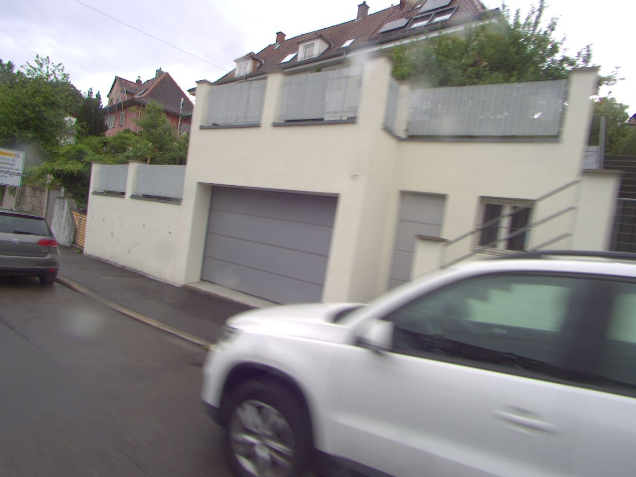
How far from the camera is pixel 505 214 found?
670 cm

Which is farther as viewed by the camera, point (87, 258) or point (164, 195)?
point (87, 258)

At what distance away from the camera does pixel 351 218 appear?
22.0 ft

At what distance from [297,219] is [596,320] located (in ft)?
21.6

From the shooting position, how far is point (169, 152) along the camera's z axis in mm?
16809

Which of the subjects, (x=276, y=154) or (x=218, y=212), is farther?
(x=218, y=212)

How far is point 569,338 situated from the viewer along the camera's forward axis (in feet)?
9.28

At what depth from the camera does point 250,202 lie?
8774 millimetres

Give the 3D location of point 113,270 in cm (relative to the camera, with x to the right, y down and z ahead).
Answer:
(-540, 82, 1033)

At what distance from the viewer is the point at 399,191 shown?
7525mm

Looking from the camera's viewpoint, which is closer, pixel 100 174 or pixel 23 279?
pixel 23 279

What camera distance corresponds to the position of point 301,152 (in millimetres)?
7505

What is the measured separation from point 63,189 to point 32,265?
15.5 meters

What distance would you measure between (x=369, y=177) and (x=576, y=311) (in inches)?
199

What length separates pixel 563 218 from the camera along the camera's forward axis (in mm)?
6088

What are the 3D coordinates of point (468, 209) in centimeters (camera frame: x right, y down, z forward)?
(262, -48, 684)

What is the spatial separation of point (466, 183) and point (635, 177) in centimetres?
471

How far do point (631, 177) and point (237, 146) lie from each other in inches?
341

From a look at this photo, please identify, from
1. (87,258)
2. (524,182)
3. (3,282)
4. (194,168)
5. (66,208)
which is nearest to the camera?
(524,182)

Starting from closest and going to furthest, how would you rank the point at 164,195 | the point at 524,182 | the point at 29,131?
1. the point at 524,182
2. the point at 164,195
3. the point at 29,131

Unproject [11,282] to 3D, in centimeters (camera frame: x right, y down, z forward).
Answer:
(-600, 82, 764)

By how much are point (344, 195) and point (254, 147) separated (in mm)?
2532

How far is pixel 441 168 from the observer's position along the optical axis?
7.13 meters
